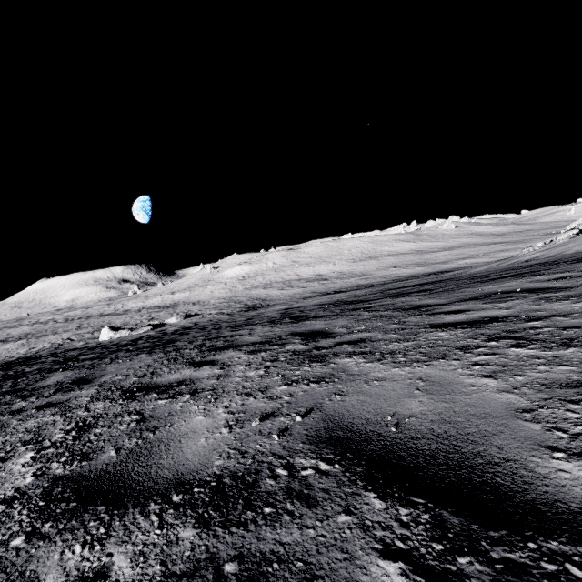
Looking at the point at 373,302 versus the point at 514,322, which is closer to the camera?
the point at 514,322

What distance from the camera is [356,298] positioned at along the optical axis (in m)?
12.5

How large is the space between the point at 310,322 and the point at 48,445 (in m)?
5.31

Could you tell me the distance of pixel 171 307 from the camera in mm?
48969

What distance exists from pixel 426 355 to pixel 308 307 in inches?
401

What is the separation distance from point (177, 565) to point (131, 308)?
68.6 m

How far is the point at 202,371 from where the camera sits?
4062 millimetres

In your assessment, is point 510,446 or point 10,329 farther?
point 10,329

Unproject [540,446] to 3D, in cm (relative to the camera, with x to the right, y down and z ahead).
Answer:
(110, 69, 128)

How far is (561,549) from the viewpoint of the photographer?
2.77 ft

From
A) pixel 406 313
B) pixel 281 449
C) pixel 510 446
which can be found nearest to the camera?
pixel 510 446

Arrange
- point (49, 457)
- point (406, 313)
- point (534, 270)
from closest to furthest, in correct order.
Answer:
point (49, 457)
point (406, 313)
point (534, 270)

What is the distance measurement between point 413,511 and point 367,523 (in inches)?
6.9

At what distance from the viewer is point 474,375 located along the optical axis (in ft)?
7.11

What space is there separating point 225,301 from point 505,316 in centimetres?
4230

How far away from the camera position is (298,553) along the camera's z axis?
1.00m

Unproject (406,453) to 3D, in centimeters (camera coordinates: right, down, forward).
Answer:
(56, 79, 142)

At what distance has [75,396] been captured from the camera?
4031 mm

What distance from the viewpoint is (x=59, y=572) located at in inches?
44.1

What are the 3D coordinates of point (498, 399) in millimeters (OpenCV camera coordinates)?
(1248, 652, 1747)

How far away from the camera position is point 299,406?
7.26 ft

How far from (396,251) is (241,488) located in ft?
226

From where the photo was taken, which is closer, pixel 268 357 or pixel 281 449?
pixel 281 449
